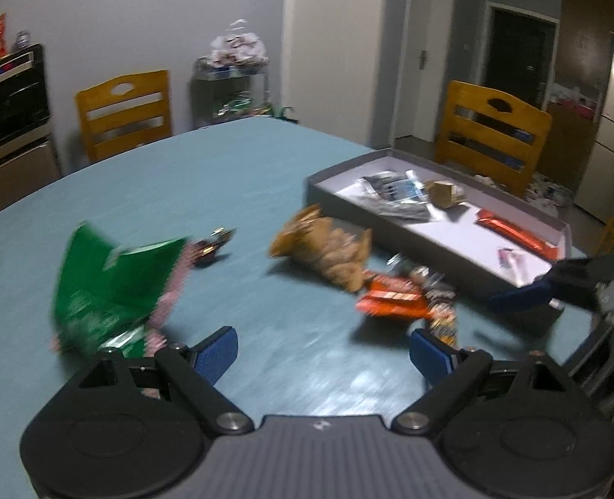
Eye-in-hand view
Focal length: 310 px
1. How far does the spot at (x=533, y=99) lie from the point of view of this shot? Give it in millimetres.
2708 mm.
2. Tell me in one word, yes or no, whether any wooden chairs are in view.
Yes
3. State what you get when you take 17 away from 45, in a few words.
It is 28
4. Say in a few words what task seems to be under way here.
Sorting packaged snacks into a bin
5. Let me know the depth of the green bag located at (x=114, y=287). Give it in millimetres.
167 mm.
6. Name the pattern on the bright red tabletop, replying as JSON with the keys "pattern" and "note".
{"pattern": null, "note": "The tabletop isn't bright red; it is a plain blue-grey."}
